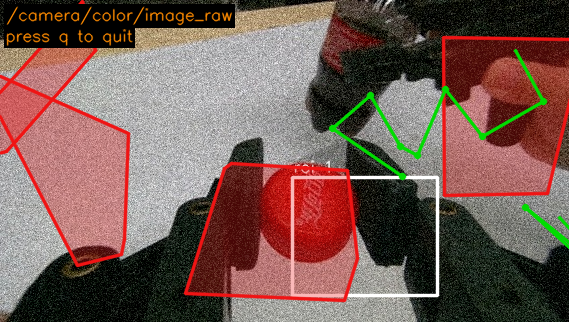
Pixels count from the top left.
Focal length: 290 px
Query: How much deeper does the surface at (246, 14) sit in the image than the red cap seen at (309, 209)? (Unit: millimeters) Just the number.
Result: 403
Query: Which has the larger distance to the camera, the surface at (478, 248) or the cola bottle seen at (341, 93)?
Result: cola bottle seen at (341, 93)
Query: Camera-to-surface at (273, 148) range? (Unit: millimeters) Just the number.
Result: 314
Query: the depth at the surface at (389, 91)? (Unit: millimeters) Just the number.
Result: 417
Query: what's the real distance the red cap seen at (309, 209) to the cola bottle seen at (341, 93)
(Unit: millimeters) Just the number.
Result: 158
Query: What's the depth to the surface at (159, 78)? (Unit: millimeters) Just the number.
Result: 347
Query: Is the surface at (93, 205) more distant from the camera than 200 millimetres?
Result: Yes
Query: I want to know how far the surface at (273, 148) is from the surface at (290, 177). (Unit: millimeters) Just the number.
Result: 218
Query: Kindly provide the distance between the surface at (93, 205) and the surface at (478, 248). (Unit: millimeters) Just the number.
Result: 269
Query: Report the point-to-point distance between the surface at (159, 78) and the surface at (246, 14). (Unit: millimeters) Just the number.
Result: 226
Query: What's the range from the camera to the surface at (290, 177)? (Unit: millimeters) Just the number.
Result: 97
